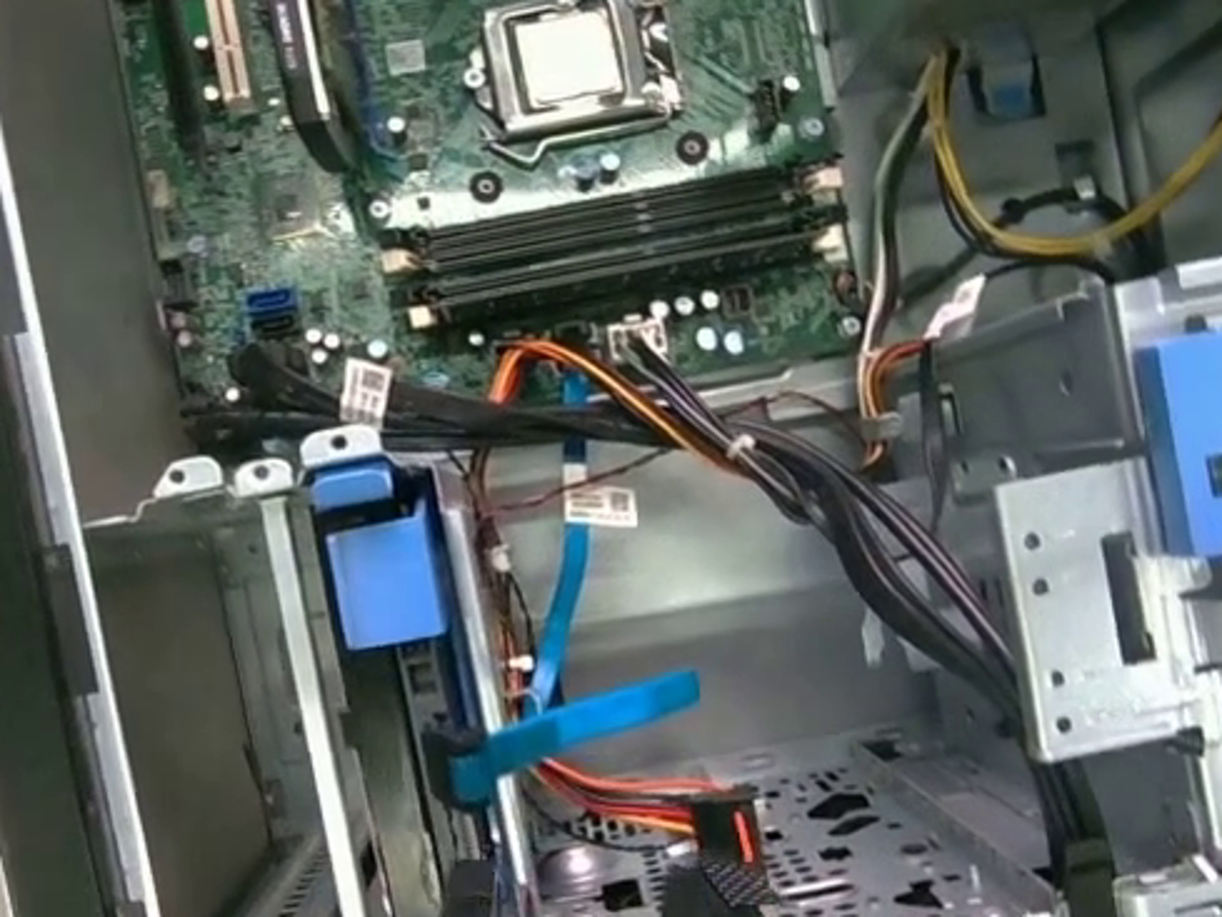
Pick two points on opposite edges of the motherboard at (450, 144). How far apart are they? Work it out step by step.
Physical span ~ 25.0 cm
Edge pixels: (141, 158), (833, 127)
Apparent span = sqrt((833 - 141)**2 + (158 - 127)**2) = 693 px
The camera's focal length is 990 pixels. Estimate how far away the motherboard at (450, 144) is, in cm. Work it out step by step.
Depth = focal length * physical span / apparent span = 990 * 25.0 / 693 = 35.7 cm
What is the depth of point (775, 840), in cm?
31.1
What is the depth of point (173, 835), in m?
0.266
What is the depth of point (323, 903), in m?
0.277
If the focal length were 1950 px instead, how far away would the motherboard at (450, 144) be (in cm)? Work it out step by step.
Depth = focal length * physical span / apparent span = 1950 * 25.0 / 693 = 70.3 cm
